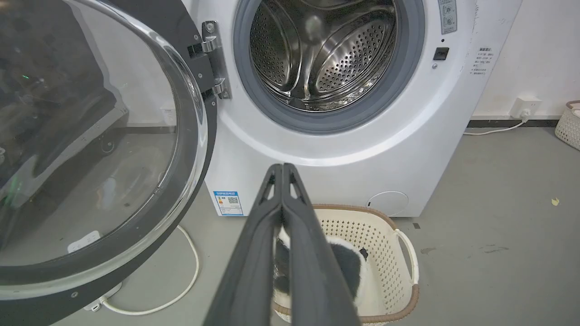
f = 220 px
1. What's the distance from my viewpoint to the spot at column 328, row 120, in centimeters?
49.0 centimeters
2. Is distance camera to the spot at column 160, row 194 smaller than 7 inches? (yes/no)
No
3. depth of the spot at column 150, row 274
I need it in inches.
22.8 inches
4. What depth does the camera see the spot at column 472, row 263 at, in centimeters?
55.6 centimeters
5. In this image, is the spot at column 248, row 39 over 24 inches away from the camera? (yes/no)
No
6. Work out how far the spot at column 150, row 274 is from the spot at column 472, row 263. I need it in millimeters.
847 millimeters
